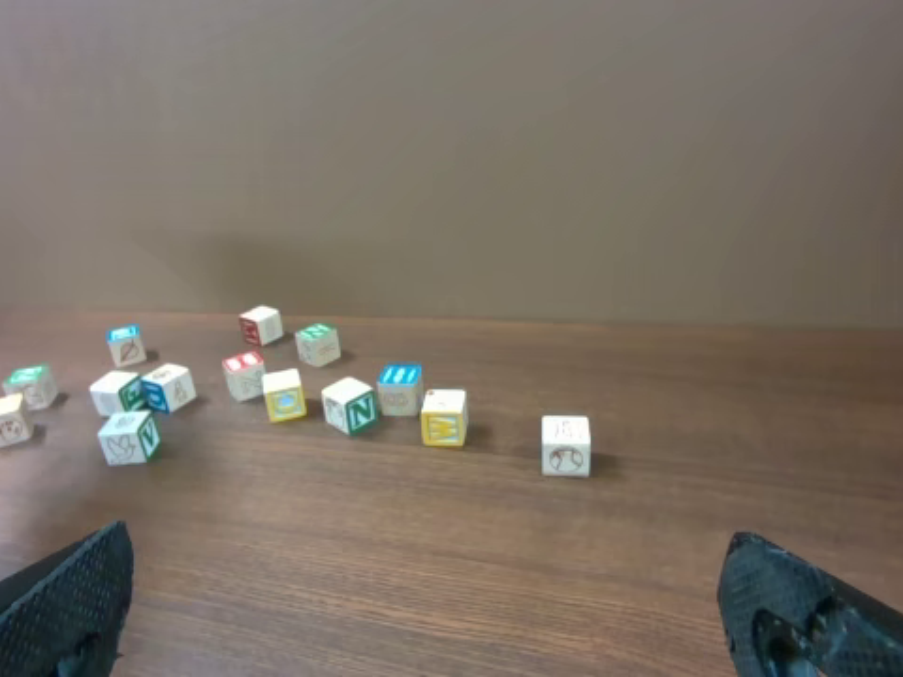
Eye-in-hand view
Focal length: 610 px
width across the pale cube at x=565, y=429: 3.0 cm
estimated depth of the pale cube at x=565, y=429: 39.8 cm
